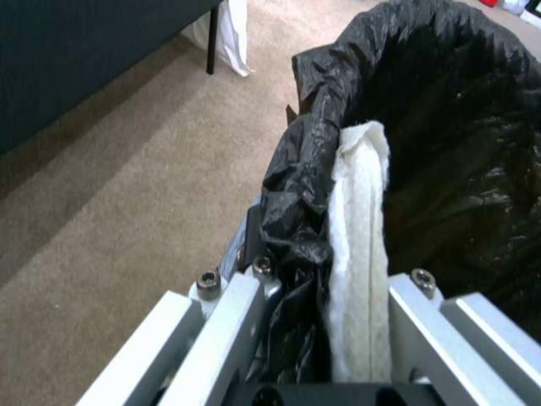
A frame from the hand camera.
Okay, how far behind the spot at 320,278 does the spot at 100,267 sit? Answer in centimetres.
43.4 cm
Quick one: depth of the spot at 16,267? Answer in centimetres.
48.9 cm
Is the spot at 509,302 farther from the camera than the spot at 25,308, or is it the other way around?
The spot at 25,308
